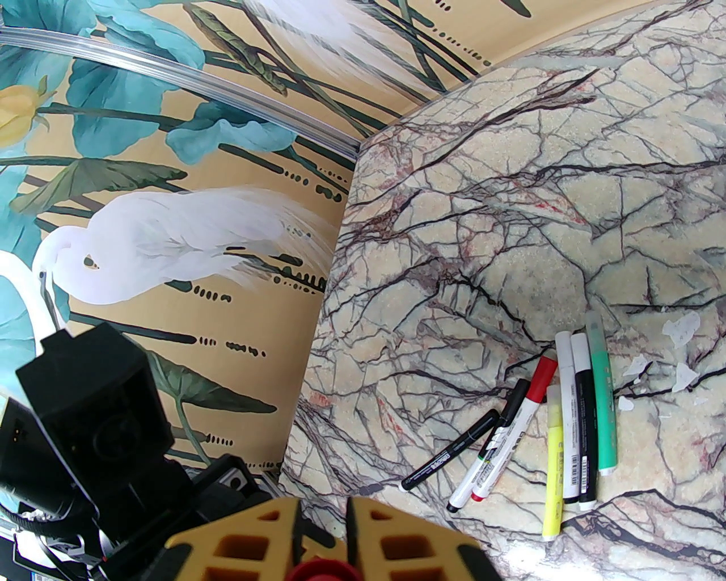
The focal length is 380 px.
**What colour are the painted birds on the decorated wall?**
White

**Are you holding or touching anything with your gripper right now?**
No, your gripper does not appear to be holding or touching anything.

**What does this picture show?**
Several markers and pens lie on a veined marble-patterned surface beside a wall decorated with white birds and teal leaves, with your yellow gripper at the bottom edge.

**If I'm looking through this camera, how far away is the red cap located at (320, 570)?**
roughly 2.4 inches

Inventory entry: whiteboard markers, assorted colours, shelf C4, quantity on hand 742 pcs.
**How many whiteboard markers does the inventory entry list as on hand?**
742 pcs

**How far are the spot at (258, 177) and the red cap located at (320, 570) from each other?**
roughly 29.3 inches

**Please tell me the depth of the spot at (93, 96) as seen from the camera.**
roughly 22.4 inches

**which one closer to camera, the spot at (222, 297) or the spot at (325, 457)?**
the spot at (325, 457)

